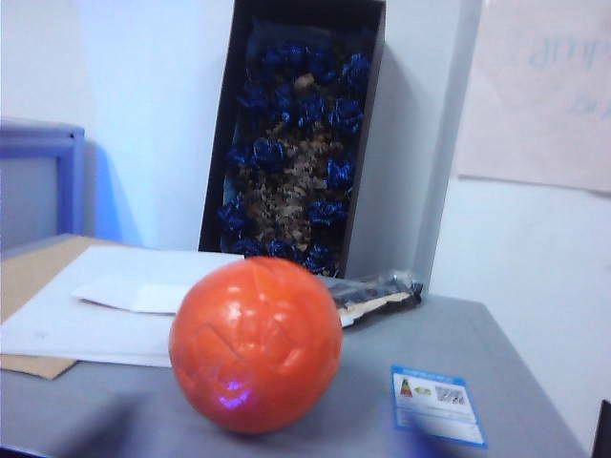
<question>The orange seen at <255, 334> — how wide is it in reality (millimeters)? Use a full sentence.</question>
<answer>To fit around the orange seen at <255, 334>, the fingers should spread 72 millimeters.</answer>
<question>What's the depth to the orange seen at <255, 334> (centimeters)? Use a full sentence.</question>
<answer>The orange seen at <255, 334> appears at a camera distance of 16.8 centimeters.</answer>
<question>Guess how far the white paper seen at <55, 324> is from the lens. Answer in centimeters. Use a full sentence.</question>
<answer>In camera coordinates, the white paper seen at <55, 324> has a depth of 26.4 centimeters.</answer>
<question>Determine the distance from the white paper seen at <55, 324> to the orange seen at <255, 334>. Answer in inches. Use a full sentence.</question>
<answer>distance from the white paper seen at <55, 324> to the orange seen at <255, 334> is roughly 6.5 inches</answer>
